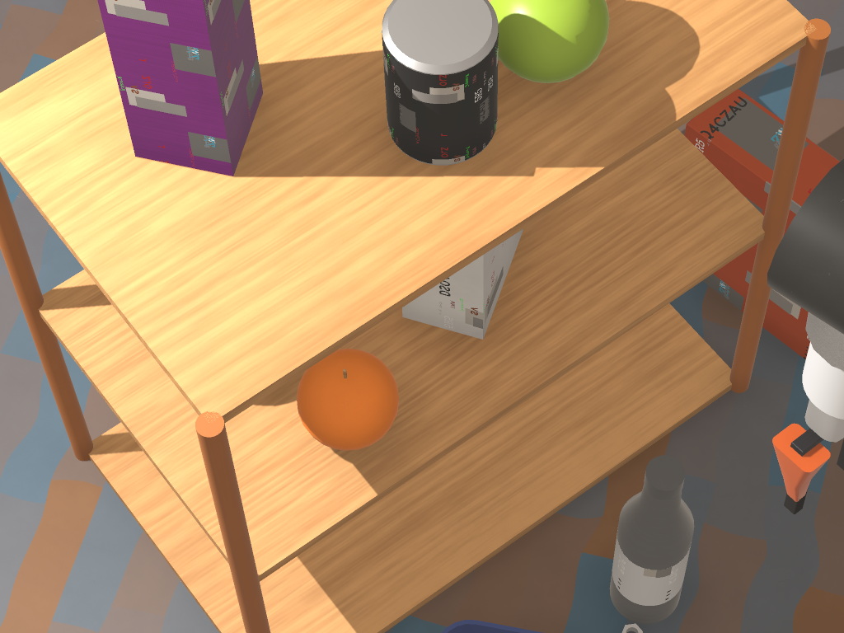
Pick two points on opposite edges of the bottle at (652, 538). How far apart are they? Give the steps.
Real span ≈ 5.8 cm
Edges: (617, 533), (690, 545)
Apparent span = √((690 - 617)² + (545 - 533)²) = 74 px
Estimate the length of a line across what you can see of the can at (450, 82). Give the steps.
Real span ≈ 7.2 cm
Edges: (385, 82), (497, 82)
Apparent span = 497 - 385 = 112 px
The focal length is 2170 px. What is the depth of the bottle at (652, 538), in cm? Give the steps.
Distance = focal length × real span / apparent span = 2170 × 5.8 / 74 = 170.1 cm
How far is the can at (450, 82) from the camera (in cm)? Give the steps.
Distance = focal length × real span / apparent span = 2170 × 7.2 / 112 = 139.5 cm
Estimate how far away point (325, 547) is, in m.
1.869
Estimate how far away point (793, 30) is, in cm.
150.1
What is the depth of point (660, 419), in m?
1.924
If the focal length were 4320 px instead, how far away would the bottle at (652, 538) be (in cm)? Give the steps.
Distance = focal length × real span / apparent span = 4320 × 5.8 / 74 = 338.6 cm
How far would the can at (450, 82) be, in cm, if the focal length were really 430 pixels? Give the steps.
Distance = focal length × real span / apparent span = 430 × 7.2 / 112 = 27.6 cm
